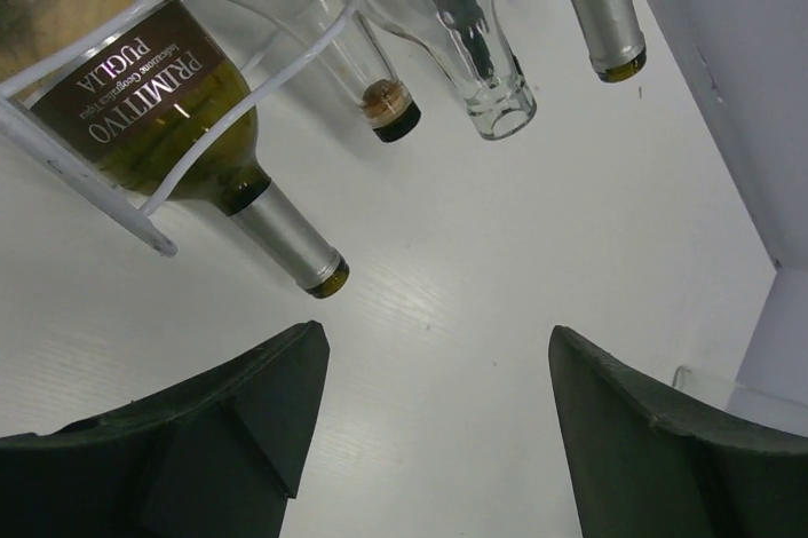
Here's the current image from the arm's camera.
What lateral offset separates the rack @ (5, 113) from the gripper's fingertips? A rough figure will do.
Left 108 mm.
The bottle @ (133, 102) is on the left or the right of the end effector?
Left.
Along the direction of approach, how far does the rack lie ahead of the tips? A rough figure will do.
28 mm.
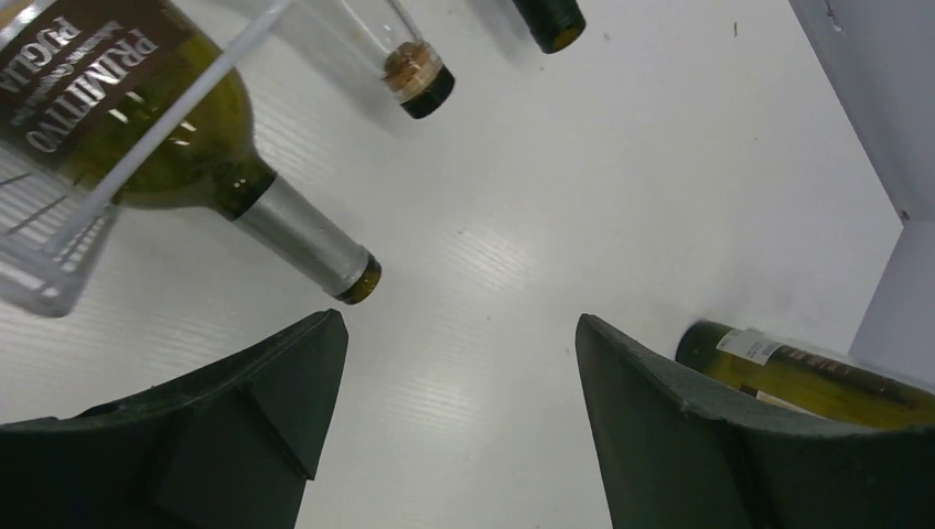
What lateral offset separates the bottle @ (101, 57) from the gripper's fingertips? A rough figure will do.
Left 106 mm.
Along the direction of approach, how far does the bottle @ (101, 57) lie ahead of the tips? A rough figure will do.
55 mm.
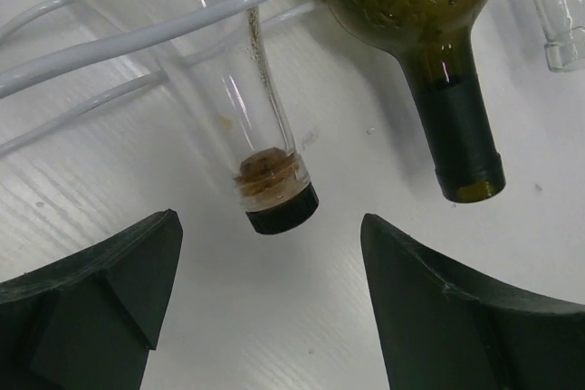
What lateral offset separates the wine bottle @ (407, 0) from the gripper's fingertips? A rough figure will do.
Right 51 mm.
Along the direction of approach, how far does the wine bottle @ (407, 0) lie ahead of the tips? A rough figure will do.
63 mm.
